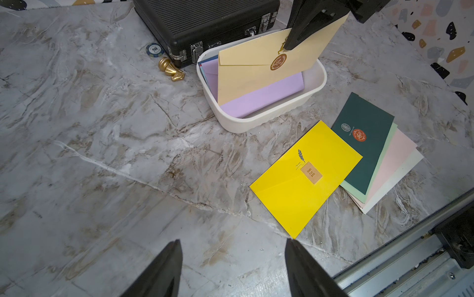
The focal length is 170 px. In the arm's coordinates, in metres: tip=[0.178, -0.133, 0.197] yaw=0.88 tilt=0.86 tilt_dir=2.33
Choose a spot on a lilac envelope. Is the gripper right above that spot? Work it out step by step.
Lilac envelope: pixel (262, 97)
Where the gripper would land: (217, 234)
Gap right in the picture ≈ 0.084 m
Gap up in the picture ≈ 0.244 m
Picture right, in the arm's axes = (cos(yaw), sin(yaw)) = (cos(0.88), sin(0.88)) = (0.637, 0.771)
Picture up, in the arm's axes = (-sin(yaw), cos(yaw)) = (-0.771, 0.637)
Move = gap right × picture right + gap up × picture up = 0.084 × (0.637, 0.771) + 0.244 × (-0.771, 0.637) = (-0.135, 0.220) m
New position = tip + move = (0.178, -0.133) + (-0.135, 0.220) = (0.043, 0.087) m
Distance to move = √((-0.135)² + 0.220²) = 0.258 m
Lined up (within 0.02 m)? 0.258 ≥ 0.02, so no
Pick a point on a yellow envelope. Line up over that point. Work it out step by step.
Yellow envelope: pixel (287, 190)
Where the gripper would land: (217, 234)
Gap right in the picture ≈ 0.126 m
Gap up in the picture ≈ 0.069 m
Picture right, in the arm's axes = (cos(yaw), sin(yaw)) = (cos(0.88), sin(0.88)) = (0.637, 0.771)
Picture up, in the arm's axes = (-sin(yaw), cos(yaw)) = (-0.771, 0.637)
Move = gap right × picture right + gap up × picture up = 0.126 × (0.637, 0.771) + 0.069 × (-0.771, 0.637) = (0.027, 0.141) m
New position = tip + move = (0.178, -0.133) + (0.027, 0.141) = (0.205, 0.008) m
Distance to move = √(0.027² + 0.141²) = 0.144 m
Lined up before the move (within 0.02 m)? 0.144 ≥ 0.02, so no
